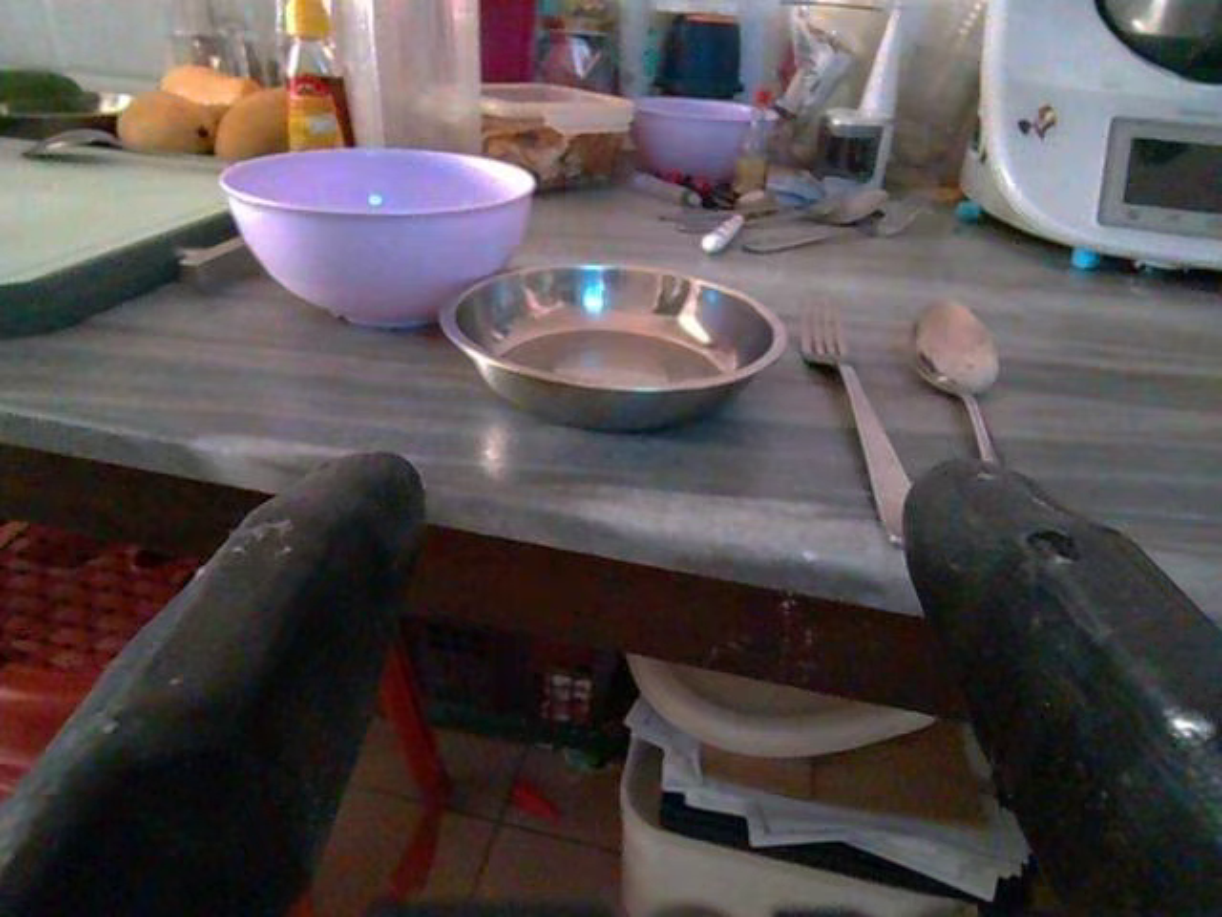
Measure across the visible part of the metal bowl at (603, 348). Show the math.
Actual span ≈ 12.7 cm
Endpoints: (461, 348), (783, 348)
Span in pixels = 783 − 461 = 322 px
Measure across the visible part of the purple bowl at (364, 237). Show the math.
Actual span ≈ 12.3 cm
Endpoints: (243, 237), (522, 237)
Span in pixels = 522 − 243 = 279 px
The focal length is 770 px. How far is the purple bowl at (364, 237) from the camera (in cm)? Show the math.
Distance from the camera = focal length × actual span ÷ span in pixels = 770 × 12.3 ÷ 279 = 33.9 cm
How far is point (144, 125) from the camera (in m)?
0.588
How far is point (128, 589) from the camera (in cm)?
54.5
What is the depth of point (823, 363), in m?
0.363
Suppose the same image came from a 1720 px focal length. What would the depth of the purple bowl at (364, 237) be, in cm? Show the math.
Distance from the camera = focal length × actual span ÷ span in pixels = 1720 × 12.3 ÷ 279 = 75.8 cm
